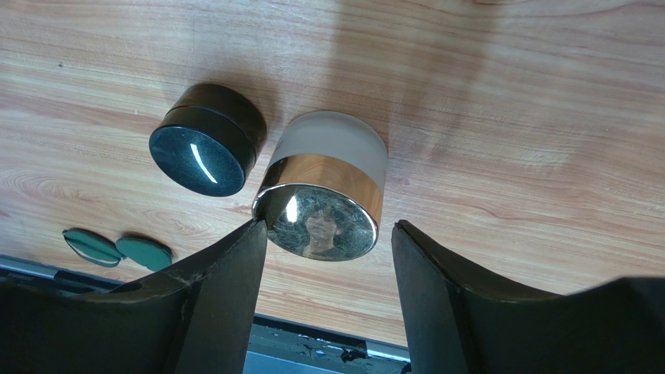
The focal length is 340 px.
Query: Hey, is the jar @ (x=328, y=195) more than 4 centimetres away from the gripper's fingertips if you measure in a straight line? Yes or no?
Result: No.
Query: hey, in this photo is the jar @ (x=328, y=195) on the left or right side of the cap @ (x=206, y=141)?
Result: Right.
